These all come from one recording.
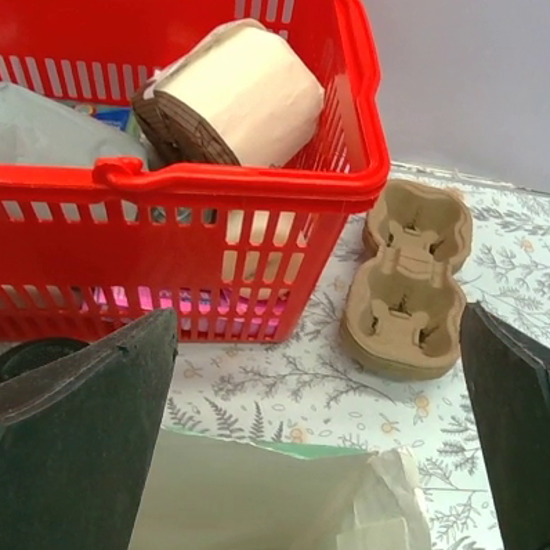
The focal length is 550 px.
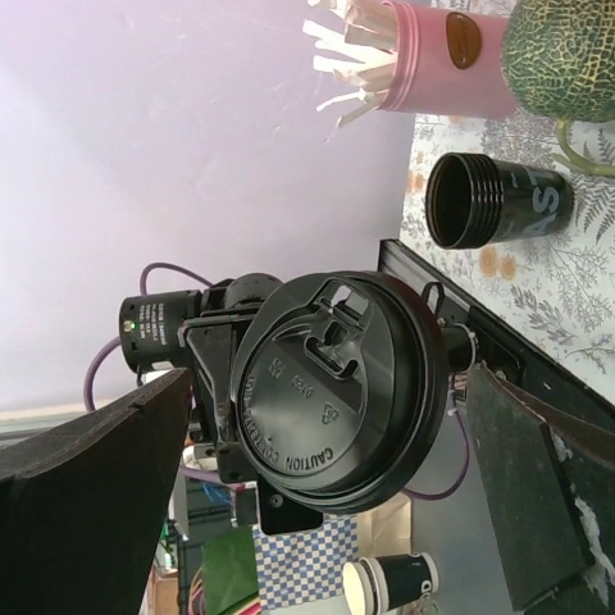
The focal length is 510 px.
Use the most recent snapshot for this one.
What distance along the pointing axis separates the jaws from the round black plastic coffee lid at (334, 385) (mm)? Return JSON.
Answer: {"result_mm": 13}
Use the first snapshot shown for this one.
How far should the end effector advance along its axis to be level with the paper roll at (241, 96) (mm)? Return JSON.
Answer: {"result_mm": 264}
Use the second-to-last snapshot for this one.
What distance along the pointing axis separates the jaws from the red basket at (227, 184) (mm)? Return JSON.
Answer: {"result_mm": 128}
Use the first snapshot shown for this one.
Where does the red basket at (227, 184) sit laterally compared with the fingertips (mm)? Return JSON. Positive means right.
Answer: {"right_mm": -49}
